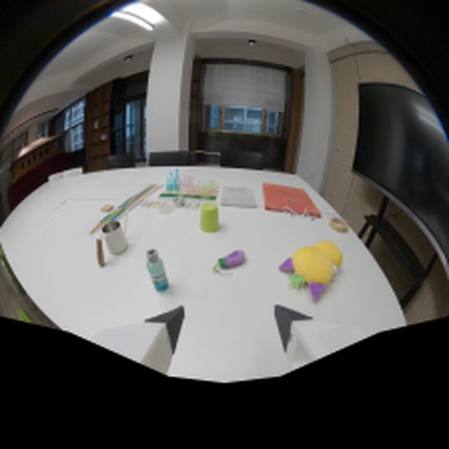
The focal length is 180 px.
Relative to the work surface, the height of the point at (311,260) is eighty-two millimetres.
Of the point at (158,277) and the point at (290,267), the point at (158,277) is higher.
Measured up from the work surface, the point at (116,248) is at twenty-five millimetres.
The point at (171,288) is zero millimetres above the work surface.
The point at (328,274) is sixty-five millimetres above the work surface.
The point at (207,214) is seventy millimetres above the work surface.
